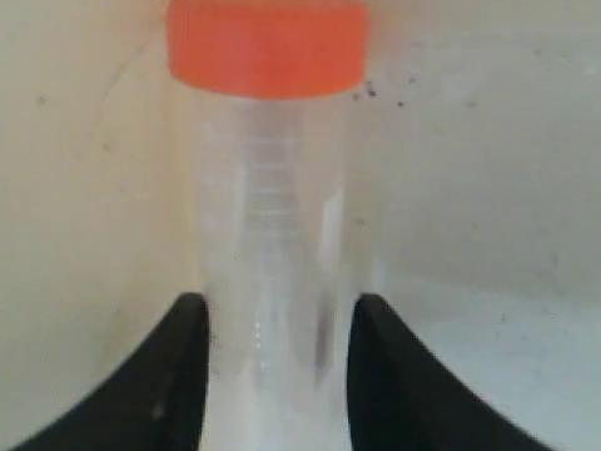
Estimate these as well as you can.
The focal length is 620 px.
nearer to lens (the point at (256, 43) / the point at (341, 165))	The point at (256, 43)
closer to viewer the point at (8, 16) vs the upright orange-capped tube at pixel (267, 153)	The point at (8, 16)
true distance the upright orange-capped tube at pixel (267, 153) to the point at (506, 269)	50 mm
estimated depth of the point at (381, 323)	104 mm
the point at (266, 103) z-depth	95 mm
